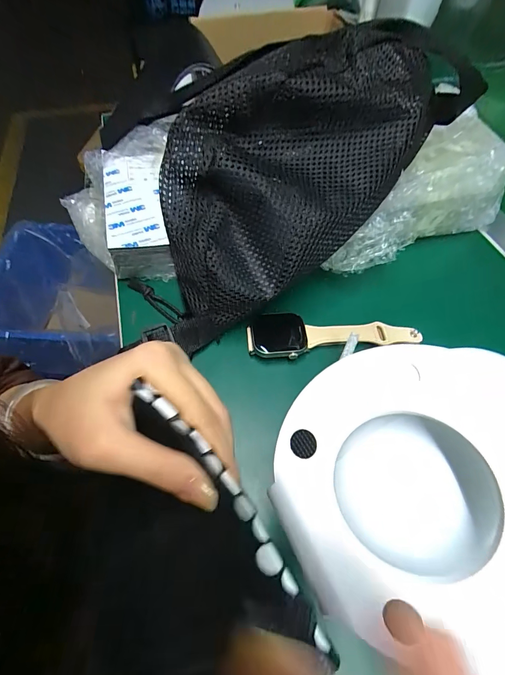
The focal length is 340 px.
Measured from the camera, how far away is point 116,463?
13.4 cm

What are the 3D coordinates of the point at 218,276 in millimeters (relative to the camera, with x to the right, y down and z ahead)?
(-23, -40, 221)

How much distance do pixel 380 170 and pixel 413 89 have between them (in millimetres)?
61

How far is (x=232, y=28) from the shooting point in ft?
1.440

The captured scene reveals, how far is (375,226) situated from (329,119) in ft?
0.293

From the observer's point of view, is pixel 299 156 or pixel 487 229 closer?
pixel 299 156

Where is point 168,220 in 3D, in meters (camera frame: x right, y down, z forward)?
(-0.055, -0.076, 0.223)

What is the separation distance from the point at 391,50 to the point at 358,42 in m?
0.027

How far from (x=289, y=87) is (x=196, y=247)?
4.50 inches

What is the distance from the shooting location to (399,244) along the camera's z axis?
264 millimetres

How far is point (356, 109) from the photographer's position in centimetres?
23.3

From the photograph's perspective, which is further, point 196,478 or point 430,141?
point 430,141

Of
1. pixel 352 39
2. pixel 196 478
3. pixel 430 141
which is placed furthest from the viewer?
pixel 430 141

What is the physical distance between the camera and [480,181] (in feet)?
0.944

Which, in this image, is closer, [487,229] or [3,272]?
[487,229]

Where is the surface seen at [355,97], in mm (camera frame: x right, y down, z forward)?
(67, -158, 229)

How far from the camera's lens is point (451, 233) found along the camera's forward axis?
331 millimetres

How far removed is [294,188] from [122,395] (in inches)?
6.58

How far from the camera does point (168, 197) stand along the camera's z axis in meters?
0.223

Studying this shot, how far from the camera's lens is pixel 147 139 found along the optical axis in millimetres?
322

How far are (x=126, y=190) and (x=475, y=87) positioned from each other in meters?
0.299

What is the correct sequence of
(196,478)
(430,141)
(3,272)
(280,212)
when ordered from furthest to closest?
(3,272) → (430,141) → (280,212) → (196,478)

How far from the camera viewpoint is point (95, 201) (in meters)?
0.309
